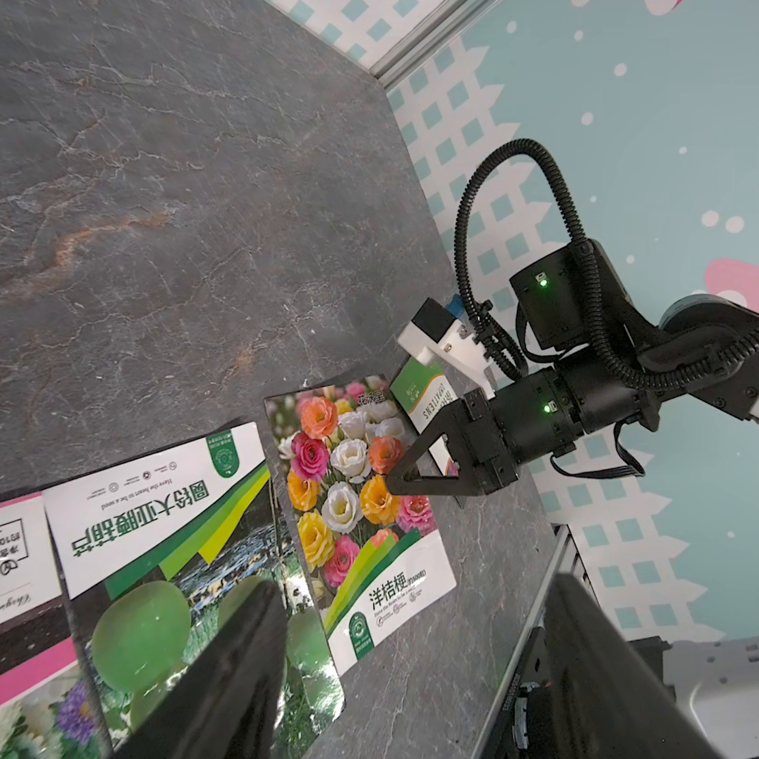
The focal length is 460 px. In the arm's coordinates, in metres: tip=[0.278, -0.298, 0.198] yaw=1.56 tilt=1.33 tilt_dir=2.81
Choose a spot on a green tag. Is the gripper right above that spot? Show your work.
Green tag: at (222, 442)
Going straight down, the gripper lands at: (48, 682)
Error right in the picture ≈ 0.041 m
Error up in the picture ≈ 0.117 m
Picture right, in the arm's axes = (cos(yaw), sin(yaw)) = (cos(1.56), sin(1.56)) = (0.011, 1.000)
Picture up, in the arm's axes = (-sin(yaw), cos(yaw)) = (-1.000, 0.011)
Move = error right × picture right + error up × picture up = 0.041 × (0.011, 1.000) + 0.117 × (-1.000, 0.011) = (-0.117, 0.042) m
New position = tip + move = (0.278, -0.298) + (-0.117, 0.042) = (0.161, -0.256) m
Distance to move = √((-0.117)² + 0.042²) = 0.124 m
Lined up (within 0.02 m)? 0.124 ≥ 0.02, so no
